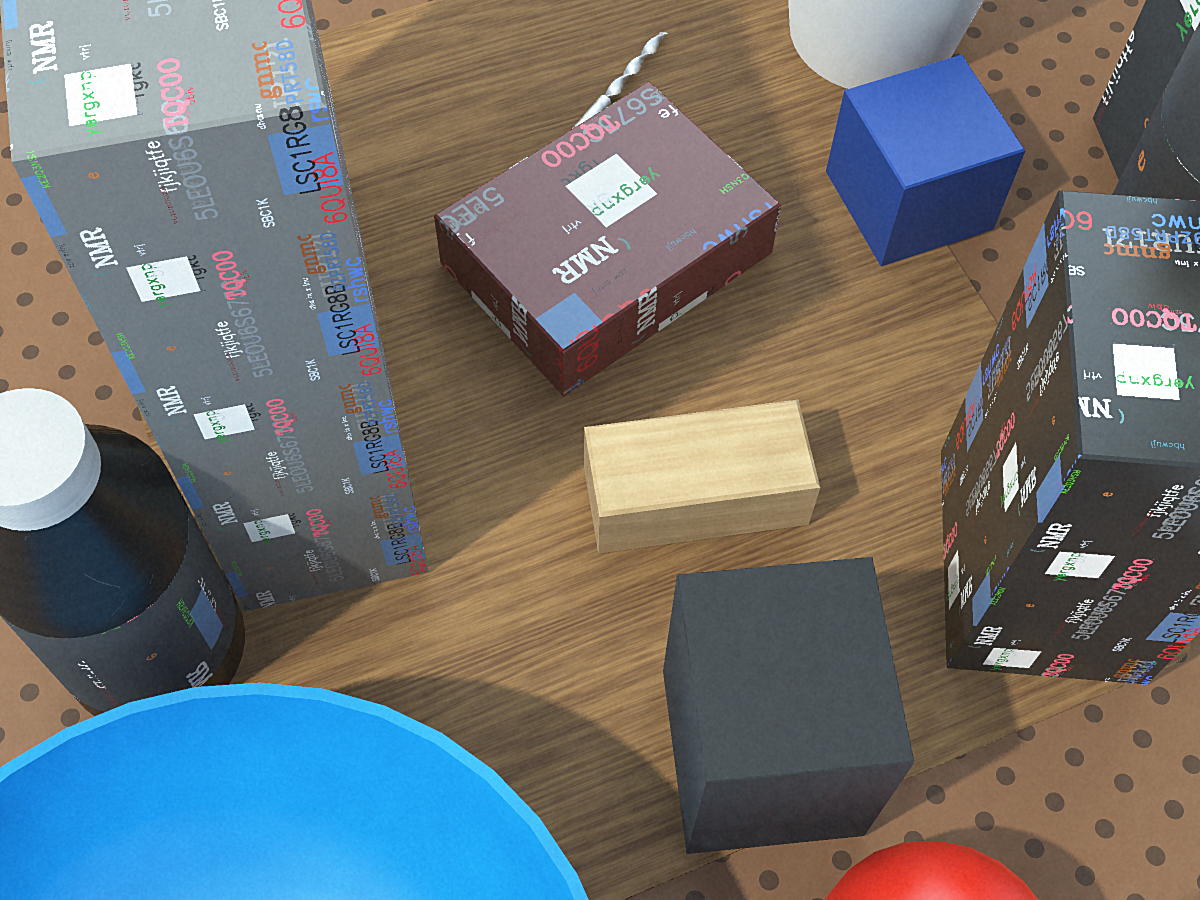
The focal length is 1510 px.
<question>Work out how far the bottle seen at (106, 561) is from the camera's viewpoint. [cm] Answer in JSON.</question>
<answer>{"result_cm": 35.9}</answer>
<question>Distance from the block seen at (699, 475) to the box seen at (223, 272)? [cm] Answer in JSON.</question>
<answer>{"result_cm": 18.0}</answer>
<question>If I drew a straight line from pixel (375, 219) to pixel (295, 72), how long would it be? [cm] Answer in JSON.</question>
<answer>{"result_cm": 24.9}</answer>
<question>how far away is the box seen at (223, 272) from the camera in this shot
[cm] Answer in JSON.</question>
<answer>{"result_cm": 31.0}</answer>
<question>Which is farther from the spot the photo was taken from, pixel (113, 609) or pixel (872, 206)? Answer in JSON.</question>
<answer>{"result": "pixel (872, 206)"}</answer>
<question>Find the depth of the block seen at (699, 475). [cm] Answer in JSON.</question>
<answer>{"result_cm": 44.8}</answer>
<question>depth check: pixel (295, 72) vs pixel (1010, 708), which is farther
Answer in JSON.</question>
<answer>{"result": "pixel (1010, 708)"}</answer>
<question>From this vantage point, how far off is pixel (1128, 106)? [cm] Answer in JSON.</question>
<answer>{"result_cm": 52.2}</answer>
